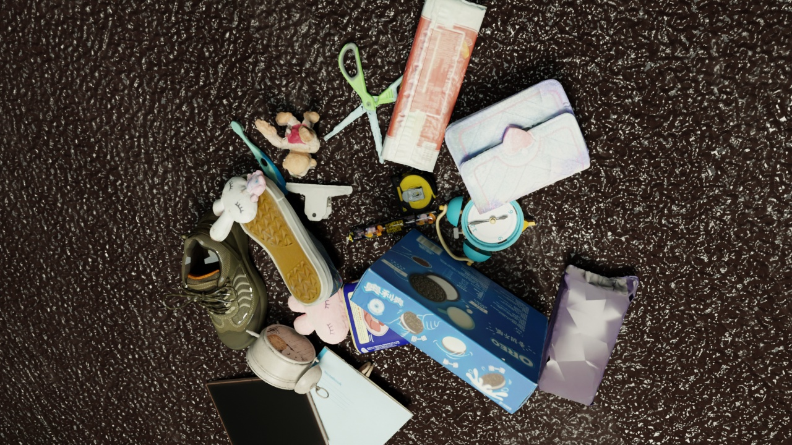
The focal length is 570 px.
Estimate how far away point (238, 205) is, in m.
0.80
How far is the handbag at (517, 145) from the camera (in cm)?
72.1
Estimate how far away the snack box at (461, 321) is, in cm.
74.3
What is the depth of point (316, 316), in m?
0.87
